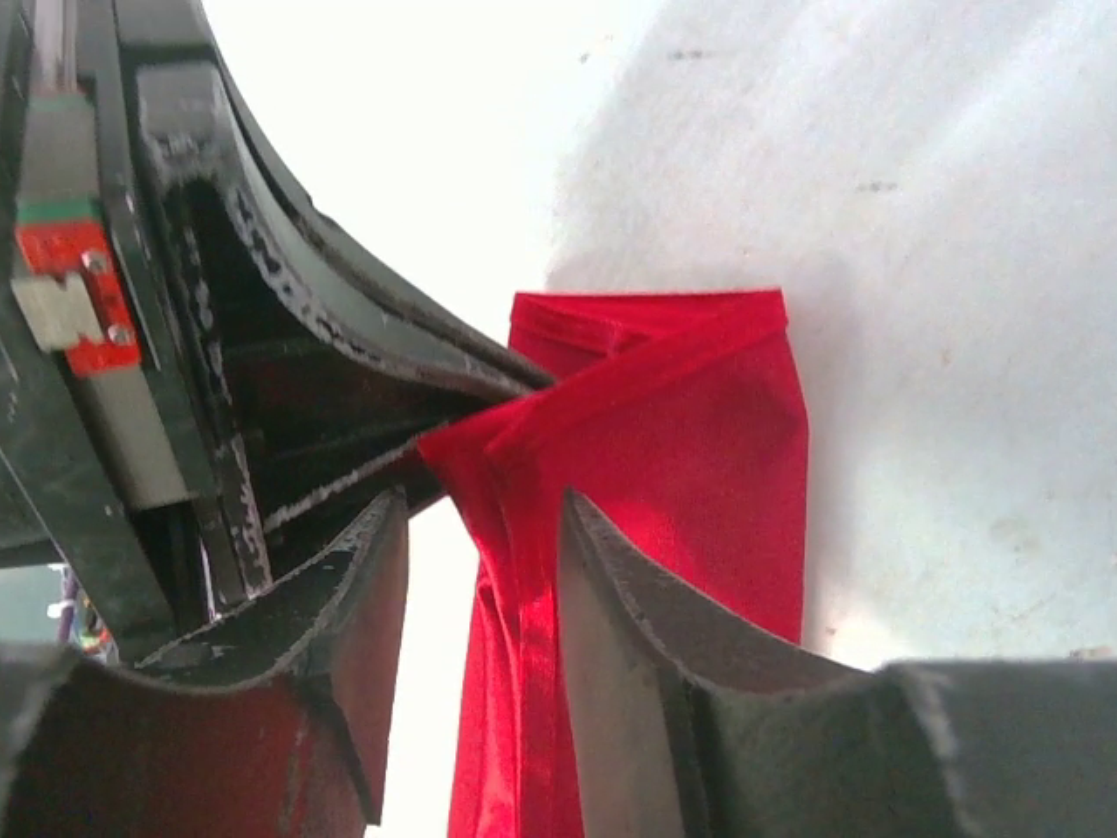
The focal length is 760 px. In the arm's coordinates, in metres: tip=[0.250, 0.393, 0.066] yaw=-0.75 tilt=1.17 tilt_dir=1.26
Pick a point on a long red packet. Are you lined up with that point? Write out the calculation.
Long red packet: at (665, 428)
Spot straight below the gripper: (481, 504)
Gap right in the picture ≈ 0.024 m
Gap up in the picture ≈ 0.015 m
Picture right, in the arm's axes = (cos(yaw), sin(yaw)) = (cos(-0.75), sin(-0.75)) = (0.732, -0.682)
Picture up, in the arm's axes = (-sin(yaw), cos(yaw)) = (0.682, 0.732)
Move = gap right * picture right + gap up * picture up = 0.024 * (0.732, -0.682) + 0.015 * (0.682, 0.732) = (0.028, -0.005) m
Target = tip + move = (0.250, 0.393) + (0.028, -0.005) = (0.278, 0.388) m
Distance to move = sqrt(0.028^2 + (-0.005)^2) = 0.028 m
Lined up (within 0.02 m)? 0.028 >= 0.02, so no
